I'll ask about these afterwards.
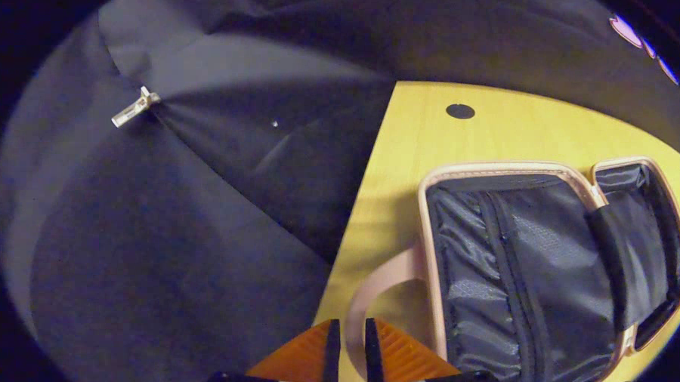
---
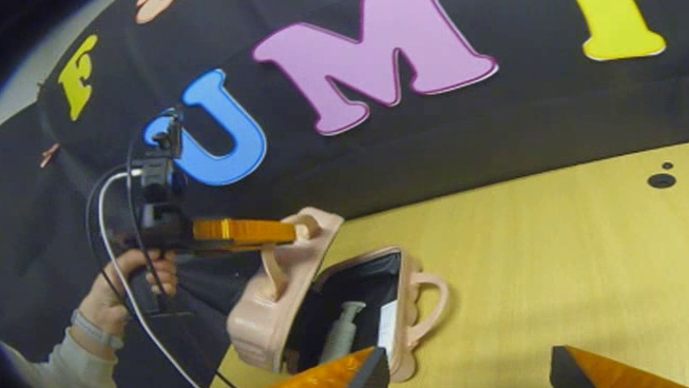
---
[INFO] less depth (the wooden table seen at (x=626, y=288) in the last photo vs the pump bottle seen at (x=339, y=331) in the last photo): The wooden table.
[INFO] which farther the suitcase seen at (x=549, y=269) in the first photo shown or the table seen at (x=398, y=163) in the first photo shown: The table.
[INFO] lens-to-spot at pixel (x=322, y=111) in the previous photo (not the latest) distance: 48.0 cm.
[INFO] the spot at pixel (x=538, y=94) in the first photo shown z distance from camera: 35.7 cm.
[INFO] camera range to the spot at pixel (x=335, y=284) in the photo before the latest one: 24.1 cm.
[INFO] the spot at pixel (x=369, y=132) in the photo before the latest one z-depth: 54.2 cm.
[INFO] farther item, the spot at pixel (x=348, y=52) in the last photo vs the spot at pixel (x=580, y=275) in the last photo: The spot at pixel (x=348, y=52) in the last photo.
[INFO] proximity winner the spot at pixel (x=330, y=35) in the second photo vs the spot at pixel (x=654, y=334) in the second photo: The spot at pixel (x=654, y=334) in the second photo.
